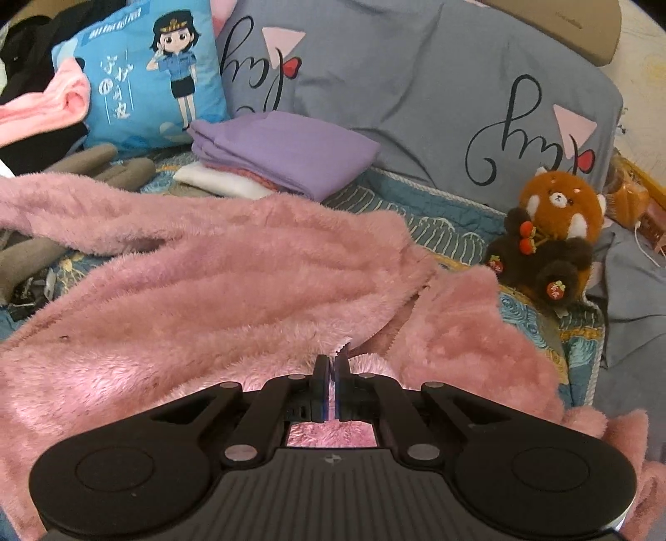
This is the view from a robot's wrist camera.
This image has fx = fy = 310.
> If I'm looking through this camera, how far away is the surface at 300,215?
32.8 centimeters
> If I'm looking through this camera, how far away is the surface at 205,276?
25.6 centimeters
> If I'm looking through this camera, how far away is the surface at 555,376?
25.3 centimeters
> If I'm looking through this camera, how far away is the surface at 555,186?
35.1 centimeters
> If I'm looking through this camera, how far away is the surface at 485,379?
23.9 centimeters
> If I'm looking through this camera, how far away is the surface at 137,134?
43.9 centimeters
